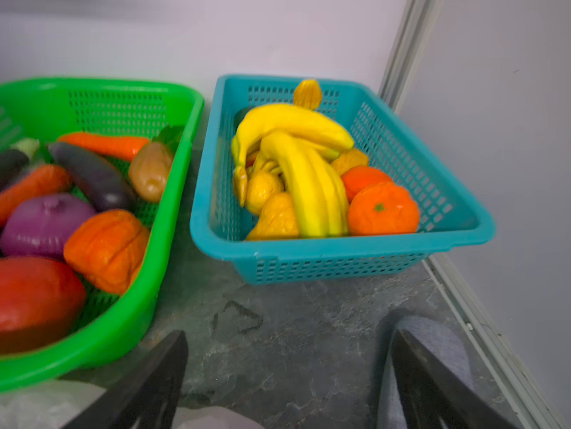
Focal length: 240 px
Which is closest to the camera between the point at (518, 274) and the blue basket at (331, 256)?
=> blue basket at (331, 256)
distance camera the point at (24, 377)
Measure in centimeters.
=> 12.2
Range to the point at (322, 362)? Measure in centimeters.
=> 22.1
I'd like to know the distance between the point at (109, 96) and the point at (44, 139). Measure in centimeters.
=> 10.6
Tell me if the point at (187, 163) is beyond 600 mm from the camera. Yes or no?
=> No
